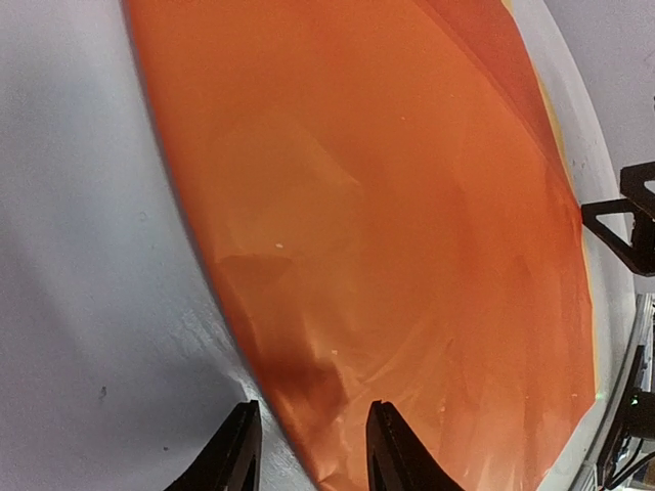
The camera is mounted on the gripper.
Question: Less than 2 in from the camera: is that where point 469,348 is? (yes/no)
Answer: No.

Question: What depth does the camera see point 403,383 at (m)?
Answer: 0.119

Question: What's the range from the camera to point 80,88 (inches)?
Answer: 3.0

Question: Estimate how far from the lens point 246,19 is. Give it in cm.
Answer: 9.9

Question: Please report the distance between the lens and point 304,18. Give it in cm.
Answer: 11.0

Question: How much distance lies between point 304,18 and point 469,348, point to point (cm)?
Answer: 15.0

